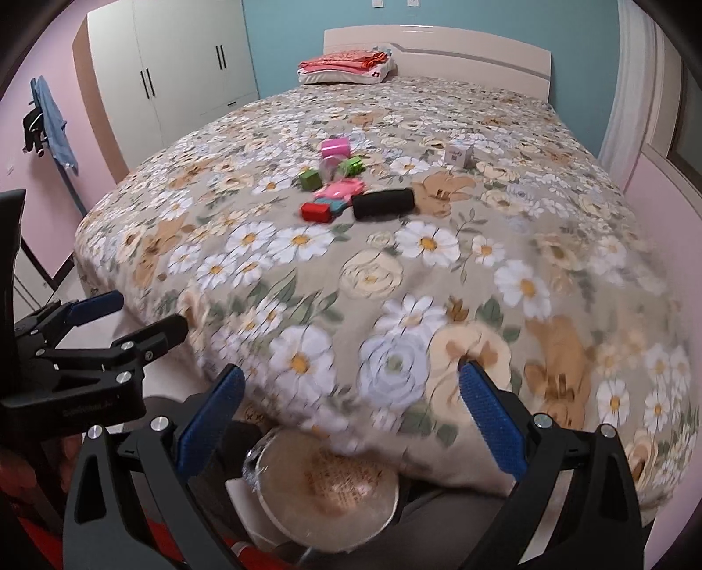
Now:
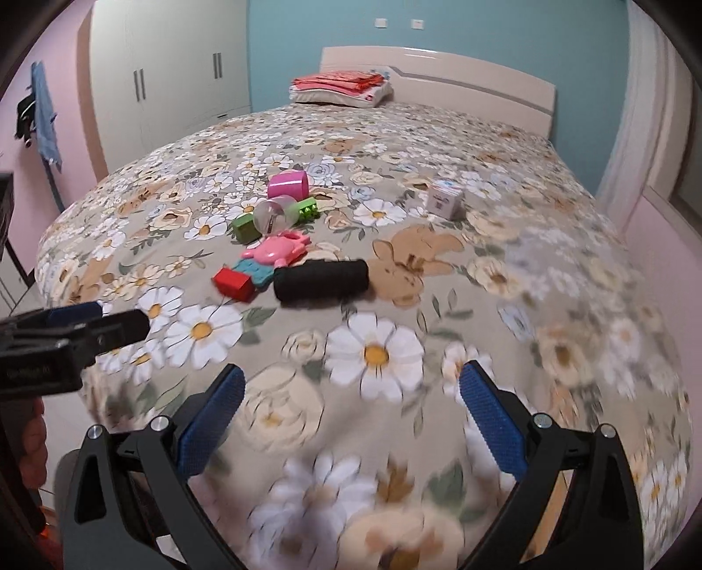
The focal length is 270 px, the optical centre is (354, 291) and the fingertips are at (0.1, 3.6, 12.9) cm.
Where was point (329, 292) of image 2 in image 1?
[389, 210]
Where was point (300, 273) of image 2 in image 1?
[370, 198]
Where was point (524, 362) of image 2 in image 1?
[527, 249]
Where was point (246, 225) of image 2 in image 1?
[313, 176]
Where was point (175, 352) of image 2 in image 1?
[281, 256]
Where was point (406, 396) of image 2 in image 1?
[452, 264]
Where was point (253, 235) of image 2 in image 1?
[317, 184]
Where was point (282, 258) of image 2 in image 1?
[349, 194]
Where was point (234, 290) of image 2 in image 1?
[319, 214]
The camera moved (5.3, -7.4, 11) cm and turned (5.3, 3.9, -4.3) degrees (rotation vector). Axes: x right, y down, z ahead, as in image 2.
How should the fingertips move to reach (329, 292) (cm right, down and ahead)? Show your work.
In image 1: (389, 210)
Lens distortion: too large to triangulate
Depth by eye ~ 24.3 cm
Right of the camera = (x - centre x) * depth / focal length = (329 - 354) * 24.3 / 270 = -2.2 cm
Down from the camera = (y - centre y) * depth / focal length = (292 - 291) * 24.3 / 270 = 0.1 cm
Offset = (right, down, depth) - fingertips = (-2.2, 0.1, 24.3) - (0.1, 3.6, 12.9) = (-2.3, -3.5, 11.4) cm
Would the fingertips close on that exact spot? no
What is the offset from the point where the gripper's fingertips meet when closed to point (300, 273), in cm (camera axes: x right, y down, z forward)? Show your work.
In image 1: (370, 198)
Lens distortion: small
With the camera's turn undone = (370, 198) rotated by (-5.3, -3.9, 4.3) degrees = (357, 226)
Parallax in x = 357 - 300 = 57 px
Pixels from centre = 357 - 354 = 3 px
Depth = (focal length * move right - pixels from centre * move ahead) / parallax = (270 * 5.3 - 3 * 11) / 57 = (1431 - 33) / 57 = 1398 / 57 = 24.5 cm
Right of the camera = (x - centre x) * depth / focal length = (300 - 354) * 24.5 / 270 = -4.9 cm
Down from the camera = (y - centre y) * depth / focal length = (273 - 291) * 24.5 / 270 = -1.6 cm
Offset = (right, down, depth) - fingertips = (-4.9, -1.6, 24.5) - (0.1, 3.6, 12.9) = (-5.0, -5.2, 11.6) cm
Would the fingertips close on that exact spot? no
